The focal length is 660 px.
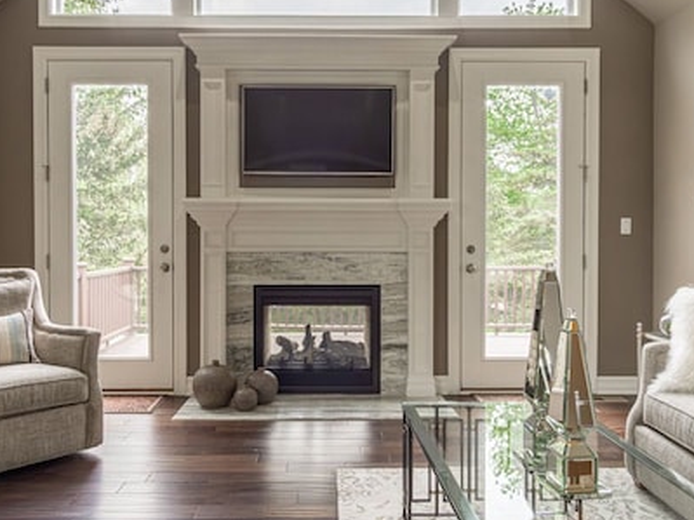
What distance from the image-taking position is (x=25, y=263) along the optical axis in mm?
4601

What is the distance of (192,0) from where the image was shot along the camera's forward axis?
4590 mm

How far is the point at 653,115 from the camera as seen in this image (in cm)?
476

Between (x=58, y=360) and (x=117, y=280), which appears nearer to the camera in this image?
(x=58, y=360)

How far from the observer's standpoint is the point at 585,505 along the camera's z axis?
1928mm

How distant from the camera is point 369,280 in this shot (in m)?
4.66

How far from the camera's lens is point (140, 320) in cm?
467

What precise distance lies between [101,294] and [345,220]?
6.00ft

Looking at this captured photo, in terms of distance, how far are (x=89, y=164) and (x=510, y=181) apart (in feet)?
9.90

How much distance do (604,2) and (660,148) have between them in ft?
3.63

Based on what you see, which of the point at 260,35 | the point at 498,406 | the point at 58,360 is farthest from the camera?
the point at 260,35

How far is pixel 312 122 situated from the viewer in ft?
15.1

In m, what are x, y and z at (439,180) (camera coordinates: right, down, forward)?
(0.65, -0.57, 4.71)

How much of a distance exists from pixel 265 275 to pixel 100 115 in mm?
1652

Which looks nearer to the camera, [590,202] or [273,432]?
[273,432]

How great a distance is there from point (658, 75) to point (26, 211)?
457cm

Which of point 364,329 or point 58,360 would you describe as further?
point 364,329

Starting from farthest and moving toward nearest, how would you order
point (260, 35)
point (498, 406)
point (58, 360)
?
point (260, 35)
point (58, 360)
point (498, 406)

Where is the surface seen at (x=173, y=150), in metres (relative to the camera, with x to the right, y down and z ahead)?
(-1.24, -0.78, 4.60)

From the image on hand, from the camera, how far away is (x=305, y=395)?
4.61 metres

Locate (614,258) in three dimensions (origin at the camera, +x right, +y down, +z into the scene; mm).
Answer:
(1908, -14, 4807)

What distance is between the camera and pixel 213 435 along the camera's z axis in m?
3.77

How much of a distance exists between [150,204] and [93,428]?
1.79m
